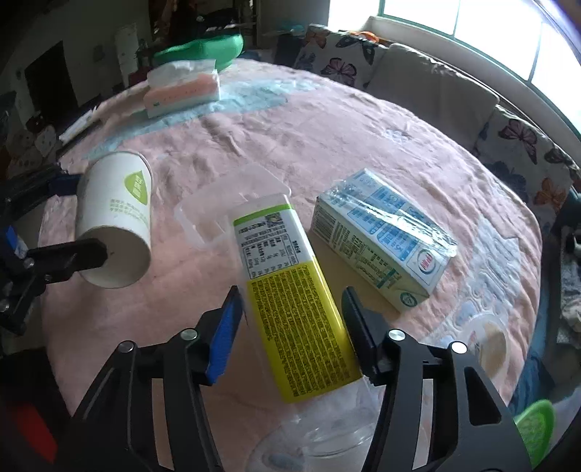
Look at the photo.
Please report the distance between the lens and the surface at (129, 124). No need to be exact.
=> about 0.34 meters
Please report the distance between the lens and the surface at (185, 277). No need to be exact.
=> about 0.16 meters
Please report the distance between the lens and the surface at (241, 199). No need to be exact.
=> about 0.21 meters
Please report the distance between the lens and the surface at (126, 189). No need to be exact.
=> about 0.11 meters
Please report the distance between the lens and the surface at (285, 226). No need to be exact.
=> about 0.11 meters
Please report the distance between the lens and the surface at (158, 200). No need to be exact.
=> about 0.21 meters
